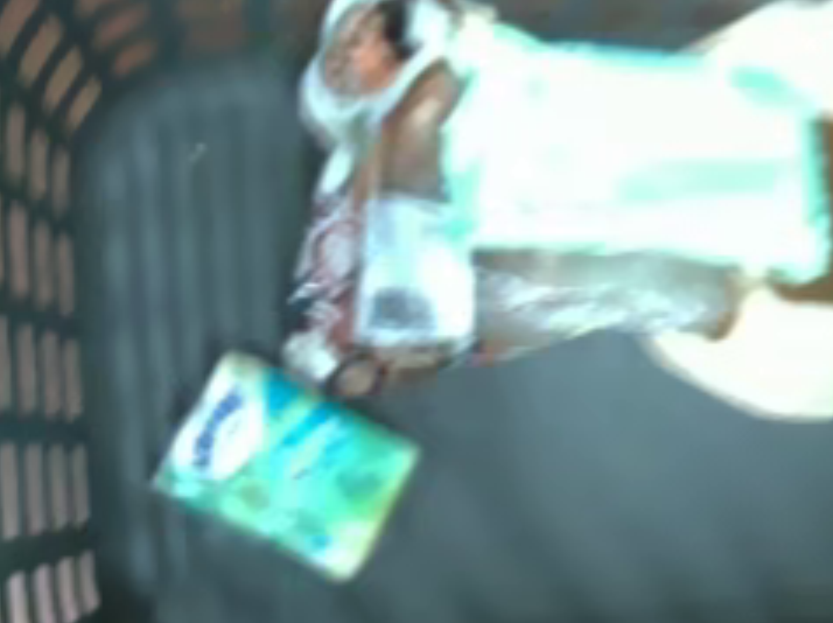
Question: How long is the mint packet, as best you can tell?
Options: 25.8 cm | 7.4 cm | 13.8 cm | 4.0 cm
Answer: 7.4 cm

